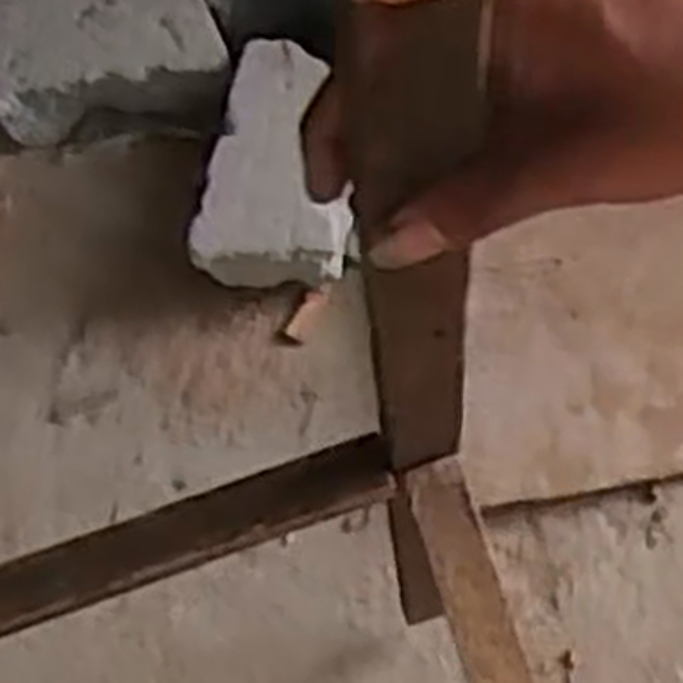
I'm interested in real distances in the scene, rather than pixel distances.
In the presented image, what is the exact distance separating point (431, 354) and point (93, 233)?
737 mm

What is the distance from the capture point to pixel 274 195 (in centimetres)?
112.5

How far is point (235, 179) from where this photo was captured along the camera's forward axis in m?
1.119

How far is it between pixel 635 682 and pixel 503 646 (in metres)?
0.456

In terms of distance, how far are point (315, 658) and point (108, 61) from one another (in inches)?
20.68

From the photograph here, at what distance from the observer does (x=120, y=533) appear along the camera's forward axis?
0.635 m

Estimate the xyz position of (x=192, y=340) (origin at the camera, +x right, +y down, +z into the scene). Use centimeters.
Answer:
(-12.1, 0.1, 115.9)

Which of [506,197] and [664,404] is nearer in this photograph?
[506,197]

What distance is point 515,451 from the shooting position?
3.442ft

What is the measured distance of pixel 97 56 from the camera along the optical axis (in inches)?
47.16

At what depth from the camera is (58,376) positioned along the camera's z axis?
1168 mm

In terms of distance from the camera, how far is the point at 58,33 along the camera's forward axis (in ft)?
3.988

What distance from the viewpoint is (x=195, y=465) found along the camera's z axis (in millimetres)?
1133

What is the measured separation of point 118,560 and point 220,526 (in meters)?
0.048

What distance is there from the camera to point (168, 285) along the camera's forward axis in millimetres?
1171

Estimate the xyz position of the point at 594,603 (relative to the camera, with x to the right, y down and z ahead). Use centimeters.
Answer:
(19.4, 20.2, 103.2)

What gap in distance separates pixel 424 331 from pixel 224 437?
658mm

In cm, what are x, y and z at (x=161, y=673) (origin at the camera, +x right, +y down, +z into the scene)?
(-13.5, 25.2, 104.9)

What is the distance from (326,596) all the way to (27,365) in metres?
0.322
